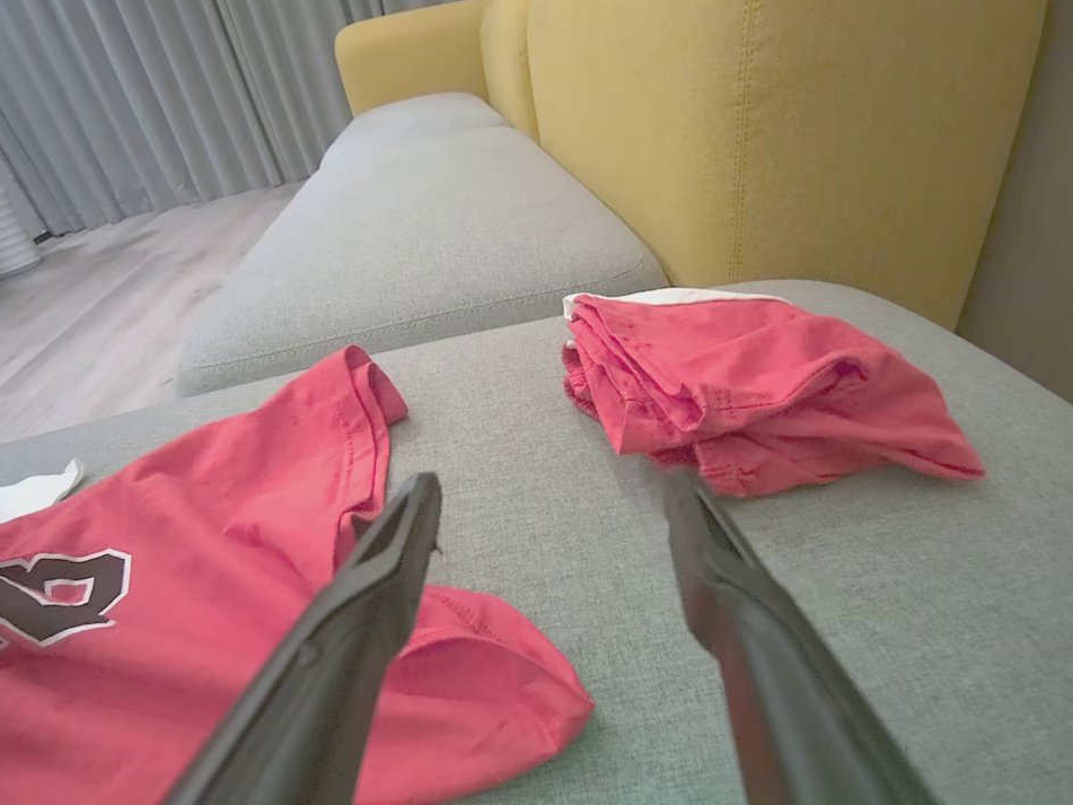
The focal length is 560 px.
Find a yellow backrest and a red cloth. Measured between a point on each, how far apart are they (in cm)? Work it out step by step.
Yellow backrest: at (782, 123), depth ≈ 46.5 cm
Red cloth: at (741, 388), depth ≈ 22.3 cm
Gap in the image plane ≈ 27.8 cm
Depth gap = 46.5 - 22.3 = 24.2 cm
Straight-line distance = sqrt(gap in the image plane^2 + depth gap^2) = sqrt(27.8^2 + 24.2^2) = 36.9 cm
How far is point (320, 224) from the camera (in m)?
0.809
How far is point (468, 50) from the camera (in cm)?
229.7
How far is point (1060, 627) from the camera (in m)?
0.185
